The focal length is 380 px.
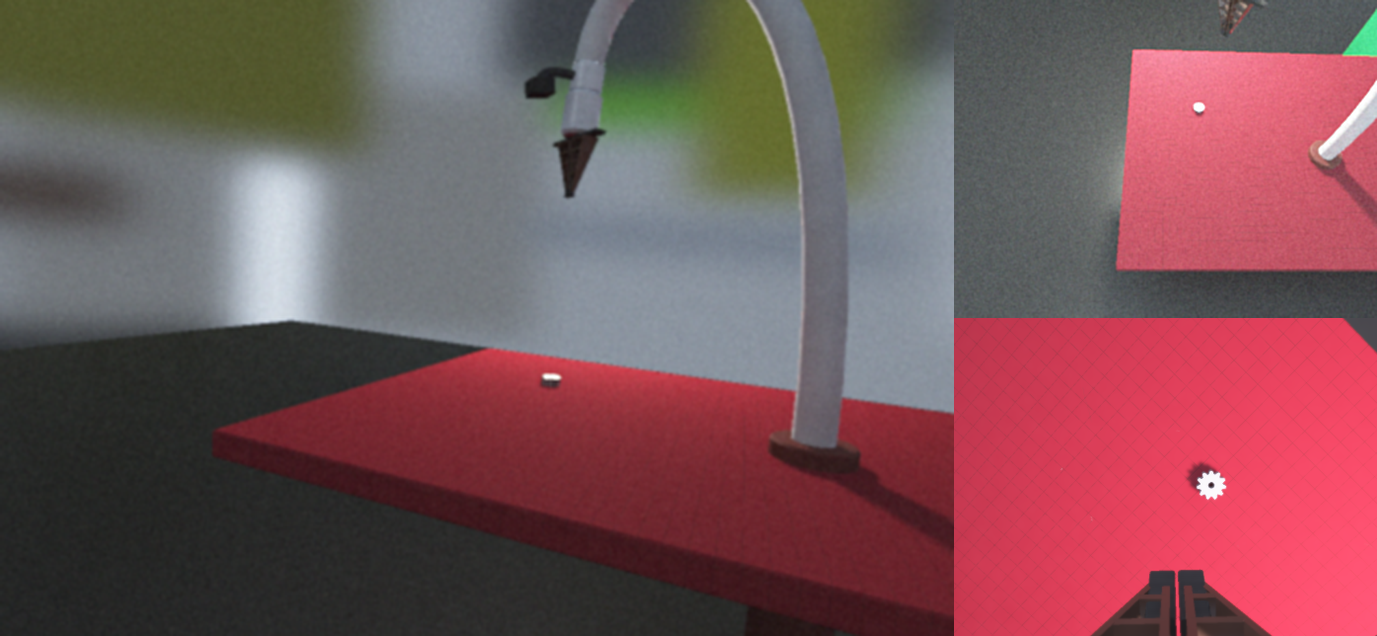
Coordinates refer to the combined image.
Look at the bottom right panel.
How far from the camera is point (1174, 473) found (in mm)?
437

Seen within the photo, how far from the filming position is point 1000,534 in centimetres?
45.8

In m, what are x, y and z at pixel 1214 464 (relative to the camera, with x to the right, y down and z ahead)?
(0.055, -0.014, 0.434)

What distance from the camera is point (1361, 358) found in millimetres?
410

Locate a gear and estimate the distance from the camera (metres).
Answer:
(1214, 488), 0.425 metres

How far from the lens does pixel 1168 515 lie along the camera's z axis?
445 mm

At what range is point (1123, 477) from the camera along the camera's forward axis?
17.35 inches

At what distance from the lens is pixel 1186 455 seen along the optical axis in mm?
433

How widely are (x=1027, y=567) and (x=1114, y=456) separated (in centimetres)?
17.3

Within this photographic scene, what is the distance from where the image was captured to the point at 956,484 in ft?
1.479

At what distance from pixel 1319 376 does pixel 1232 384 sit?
0.093m

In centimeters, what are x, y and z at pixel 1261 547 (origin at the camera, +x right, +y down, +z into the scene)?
(11.2, 8.2, 44.6)

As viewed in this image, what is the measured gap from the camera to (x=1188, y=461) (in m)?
0.435

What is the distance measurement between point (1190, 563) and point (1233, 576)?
5.3 centimetres

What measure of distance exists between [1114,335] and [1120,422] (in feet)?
0.311
